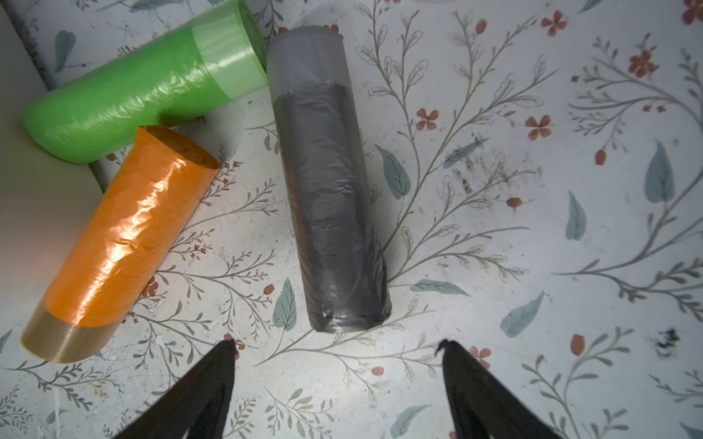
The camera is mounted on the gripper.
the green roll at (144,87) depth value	14cm
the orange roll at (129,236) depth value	14cm
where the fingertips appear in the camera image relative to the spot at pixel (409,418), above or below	above
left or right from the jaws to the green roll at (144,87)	left
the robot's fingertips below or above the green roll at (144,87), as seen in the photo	below
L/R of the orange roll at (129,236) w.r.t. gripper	left
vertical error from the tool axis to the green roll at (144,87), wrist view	9cm up
